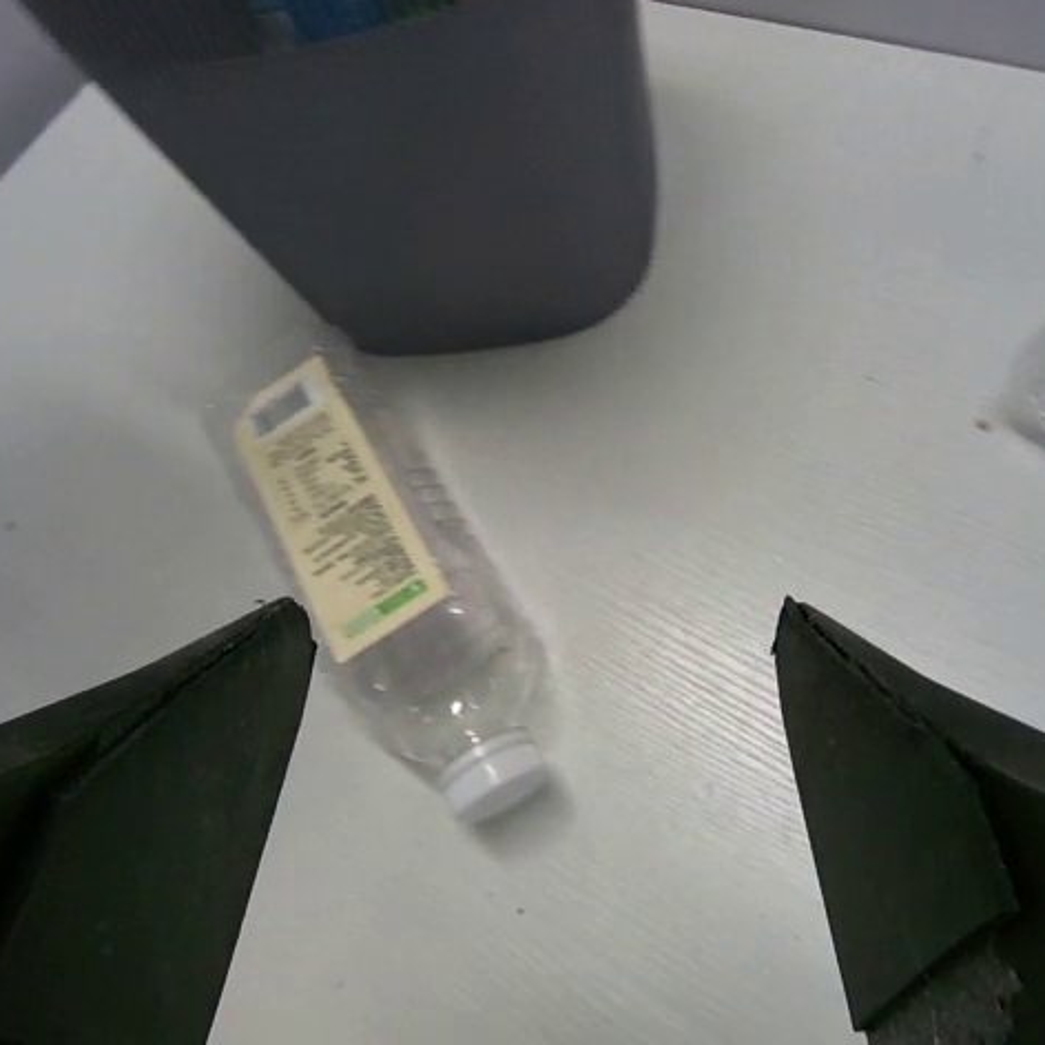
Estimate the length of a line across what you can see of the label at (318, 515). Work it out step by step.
Real size ≈ 5.0 cm
Edges: (280, 537), (386, 478)
Size in the image = √((386 - 280)² + (537 - 478)²) = 121 px
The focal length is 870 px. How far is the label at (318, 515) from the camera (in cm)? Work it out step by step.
Distance from the camera = focal length × real size / size in the image = 870 × 5.0 / 121 = 36.0 cm
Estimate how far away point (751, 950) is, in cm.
32.4
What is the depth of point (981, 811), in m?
0.07
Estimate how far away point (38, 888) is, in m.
0.08
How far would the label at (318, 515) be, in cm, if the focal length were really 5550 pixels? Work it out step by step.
Distance from the camera = focal length × real size / size in the image = 5550 × 5.0 / 121 = 229.3 cm
